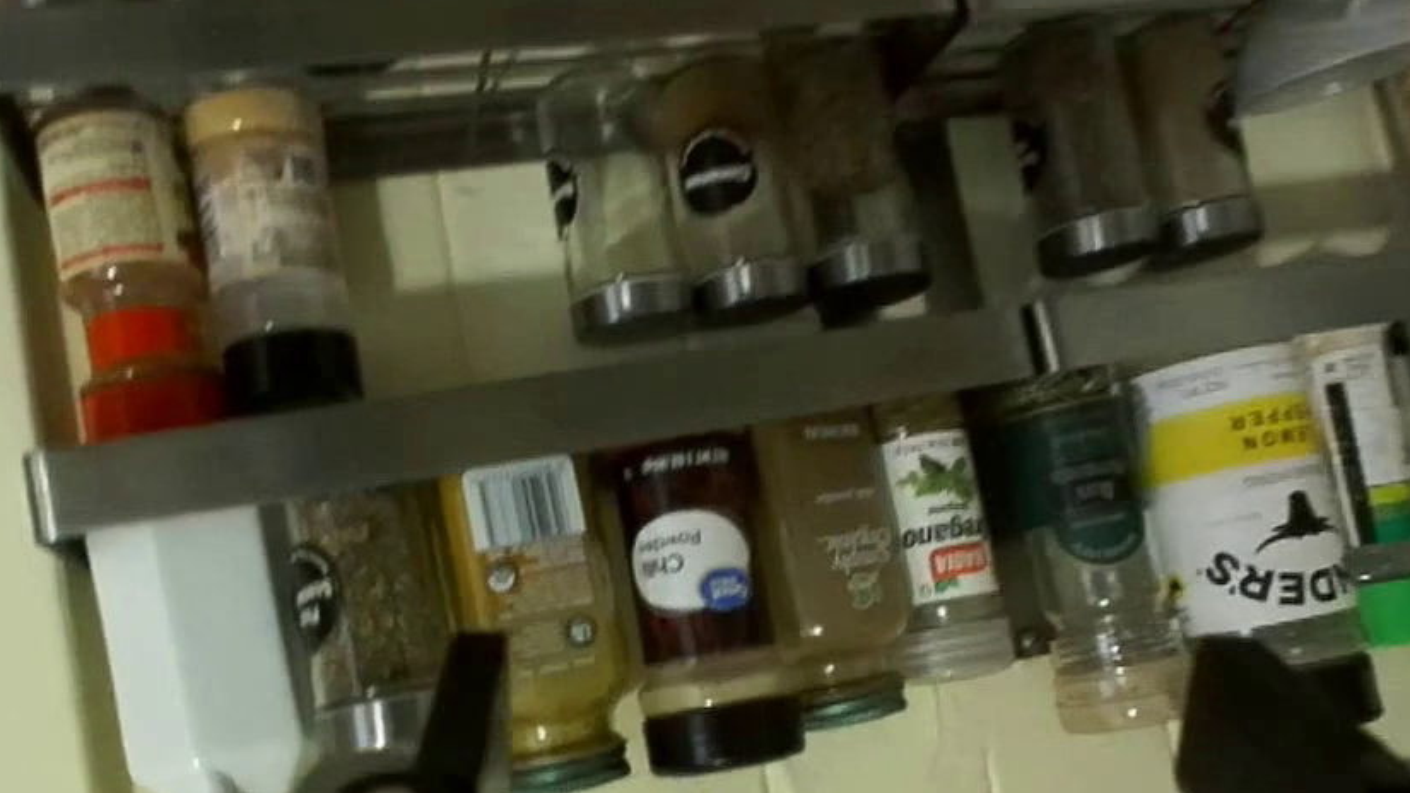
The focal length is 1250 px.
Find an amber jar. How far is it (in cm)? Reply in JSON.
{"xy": [530, 564], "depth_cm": 38.1}
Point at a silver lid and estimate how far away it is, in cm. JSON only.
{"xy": [1099, 240], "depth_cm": 46.6}
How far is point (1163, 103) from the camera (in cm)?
47.4
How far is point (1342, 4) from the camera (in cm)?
46.7
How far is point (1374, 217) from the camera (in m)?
0.532
